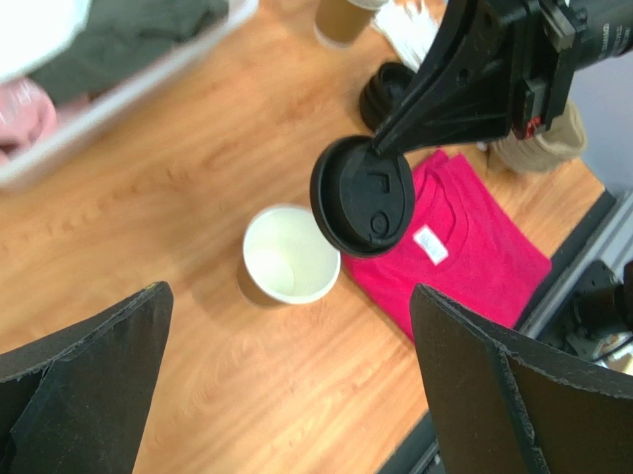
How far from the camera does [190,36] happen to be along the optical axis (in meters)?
0.371

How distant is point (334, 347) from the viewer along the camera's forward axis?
1.492 ft

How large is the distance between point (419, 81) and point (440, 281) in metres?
0.302

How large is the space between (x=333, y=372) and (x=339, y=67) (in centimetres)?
41.0

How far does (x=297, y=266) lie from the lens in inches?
16.69

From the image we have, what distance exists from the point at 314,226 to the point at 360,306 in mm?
136

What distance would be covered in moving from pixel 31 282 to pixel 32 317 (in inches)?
1.24

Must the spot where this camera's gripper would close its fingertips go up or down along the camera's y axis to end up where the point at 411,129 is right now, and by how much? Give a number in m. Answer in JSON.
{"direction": "up", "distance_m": 0.089}

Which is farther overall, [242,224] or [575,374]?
[242,224]

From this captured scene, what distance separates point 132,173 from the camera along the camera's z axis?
435 millimetres

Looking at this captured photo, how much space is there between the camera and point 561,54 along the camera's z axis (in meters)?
0.214

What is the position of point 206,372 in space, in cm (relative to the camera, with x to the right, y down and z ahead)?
(-10.4, 12.7, 39.6)

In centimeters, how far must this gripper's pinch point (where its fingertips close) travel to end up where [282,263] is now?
28.4

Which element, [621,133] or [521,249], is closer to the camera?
[521,249]

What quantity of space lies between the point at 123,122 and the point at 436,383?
44.0cm

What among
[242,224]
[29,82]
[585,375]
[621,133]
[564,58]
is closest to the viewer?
[585,375]

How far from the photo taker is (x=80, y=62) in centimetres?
31.9

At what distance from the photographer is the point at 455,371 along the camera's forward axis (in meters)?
0.109

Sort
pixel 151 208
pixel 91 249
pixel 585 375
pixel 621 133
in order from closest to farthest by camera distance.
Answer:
pixel 585 375
pixel 91 249
pixel 151 208
pixel 621 133

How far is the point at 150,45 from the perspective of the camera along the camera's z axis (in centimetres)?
34.7

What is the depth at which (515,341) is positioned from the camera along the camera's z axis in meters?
0.096

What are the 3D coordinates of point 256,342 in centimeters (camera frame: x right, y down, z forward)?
(-6.0, 10.5, 42.4)

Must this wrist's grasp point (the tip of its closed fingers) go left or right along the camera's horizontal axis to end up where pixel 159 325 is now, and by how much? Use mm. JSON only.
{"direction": "left", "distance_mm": 41}

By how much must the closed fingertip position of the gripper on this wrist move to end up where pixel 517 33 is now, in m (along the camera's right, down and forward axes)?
(0.104, -0.117, 0.060)

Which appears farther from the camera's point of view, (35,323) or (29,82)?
(35,323)

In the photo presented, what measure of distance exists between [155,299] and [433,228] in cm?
45.5

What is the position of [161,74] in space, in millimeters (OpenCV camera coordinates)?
(-135, -142, 366)
